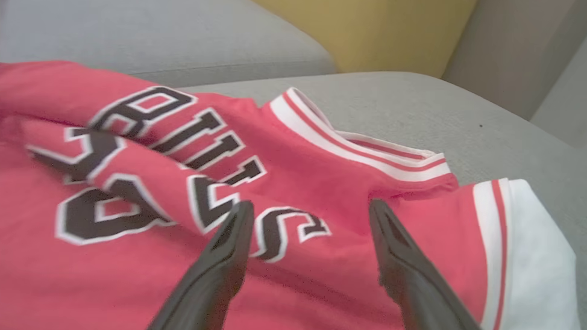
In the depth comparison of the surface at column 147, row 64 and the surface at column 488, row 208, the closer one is the surface at column 488, row 208.
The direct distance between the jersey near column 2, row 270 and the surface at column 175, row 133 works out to 9.5 cm.
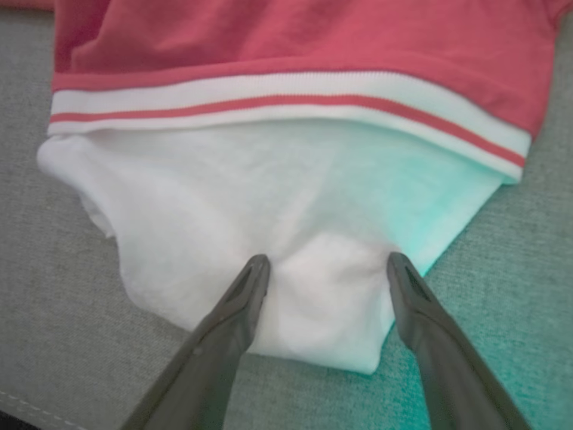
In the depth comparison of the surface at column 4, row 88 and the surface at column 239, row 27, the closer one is the surface at column 239, row 27.
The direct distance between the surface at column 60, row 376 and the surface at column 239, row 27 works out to 14.8 cm.
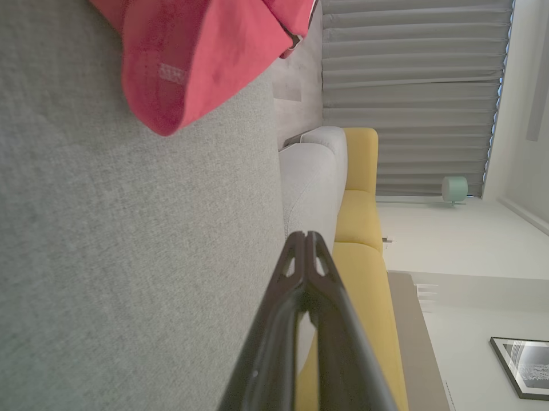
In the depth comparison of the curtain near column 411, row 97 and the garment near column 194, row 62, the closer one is the garment.
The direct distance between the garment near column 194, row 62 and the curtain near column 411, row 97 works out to 382.5 cm.
